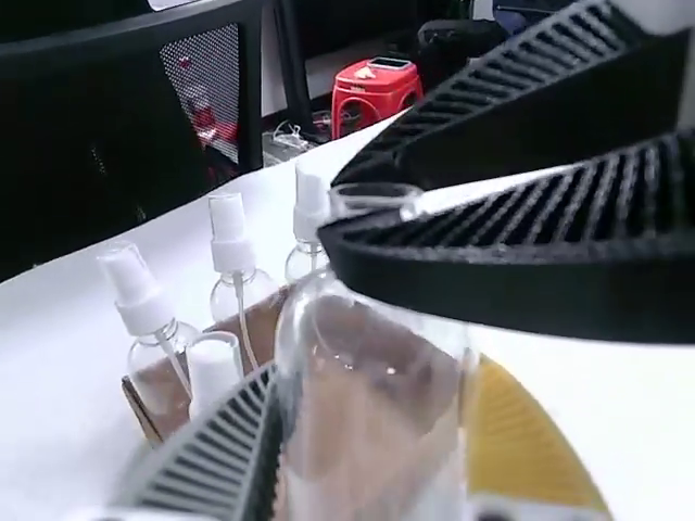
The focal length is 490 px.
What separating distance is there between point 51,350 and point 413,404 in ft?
1.355

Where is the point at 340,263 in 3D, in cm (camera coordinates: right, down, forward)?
(-0.2, 0.0, 9.8)

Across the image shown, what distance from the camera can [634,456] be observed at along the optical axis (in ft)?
0.978

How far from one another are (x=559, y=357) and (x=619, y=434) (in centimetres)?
6.5

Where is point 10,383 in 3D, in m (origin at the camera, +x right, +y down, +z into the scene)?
(-0.269, 0.097, 0.389)

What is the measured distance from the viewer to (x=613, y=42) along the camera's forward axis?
103 mm

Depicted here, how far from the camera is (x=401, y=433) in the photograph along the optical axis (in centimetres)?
9.5

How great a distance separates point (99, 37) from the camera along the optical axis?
1.642 ft

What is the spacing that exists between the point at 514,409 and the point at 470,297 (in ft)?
0.102

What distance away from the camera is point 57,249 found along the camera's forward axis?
62.0 centimetres

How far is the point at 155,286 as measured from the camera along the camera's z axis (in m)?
0.256

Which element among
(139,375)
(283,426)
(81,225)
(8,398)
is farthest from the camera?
(81,225)

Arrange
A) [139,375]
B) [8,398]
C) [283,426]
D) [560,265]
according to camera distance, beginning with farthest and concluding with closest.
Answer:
[8,398] → [139,375] → [283,426] → [560,265]

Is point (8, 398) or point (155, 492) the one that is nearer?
point (155, 492)

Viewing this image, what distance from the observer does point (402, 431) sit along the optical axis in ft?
0.313

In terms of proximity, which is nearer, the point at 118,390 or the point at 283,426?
the point at 283,426

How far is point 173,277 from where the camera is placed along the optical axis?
467 millimetres

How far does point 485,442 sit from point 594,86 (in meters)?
0.077

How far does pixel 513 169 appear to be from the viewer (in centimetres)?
12.0

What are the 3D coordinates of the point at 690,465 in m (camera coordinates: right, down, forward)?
(0.204, 0.122, 0.291)

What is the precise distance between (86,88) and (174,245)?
19.7 centimetres

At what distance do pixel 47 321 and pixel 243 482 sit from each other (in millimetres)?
442

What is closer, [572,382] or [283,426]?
[283,426]
